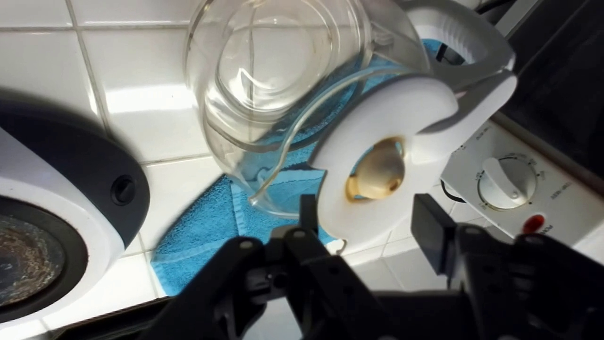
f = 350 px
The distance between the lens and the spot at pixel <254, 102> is 28.4cm.
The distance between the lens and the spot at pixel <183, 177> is 31.6cm.
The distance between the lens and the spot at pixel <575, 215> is 23.7cm.
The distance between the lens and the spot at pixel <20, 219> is 22.4cm.
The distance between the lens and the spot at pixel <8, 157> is 20.7cm.
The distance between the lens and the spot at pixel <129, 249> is 34.6cm.
